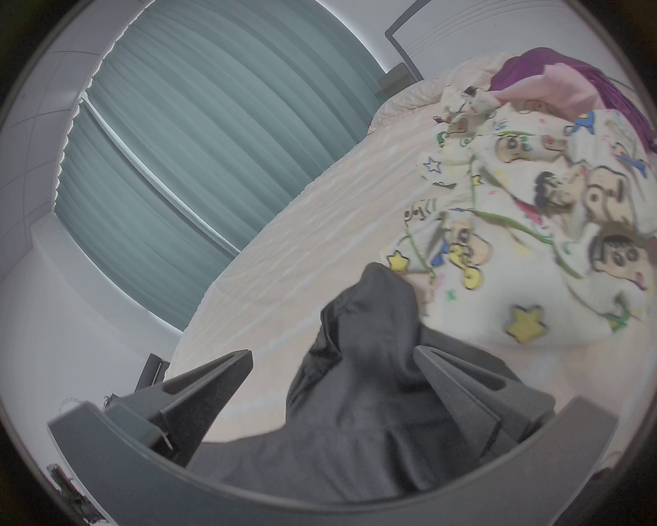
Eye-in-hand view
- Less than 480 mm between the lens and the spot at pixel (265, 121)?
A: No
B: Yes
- A
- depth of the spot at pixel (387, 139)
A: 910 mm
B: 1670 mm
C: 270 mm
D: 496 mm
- D
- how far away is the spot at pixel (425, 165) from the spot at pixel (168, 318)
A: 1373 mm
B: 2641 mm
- B
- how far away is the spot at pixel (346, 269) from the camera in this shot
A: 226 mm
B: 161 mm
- A
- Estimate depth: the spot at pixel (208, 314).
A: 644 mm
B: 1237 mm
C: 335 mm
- A
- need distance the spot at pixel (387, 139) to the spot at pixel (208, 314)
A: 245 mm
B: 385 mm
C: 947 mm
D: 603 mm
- C
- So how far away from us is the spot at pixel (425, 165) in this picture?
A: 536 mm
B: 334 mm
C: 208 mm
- C
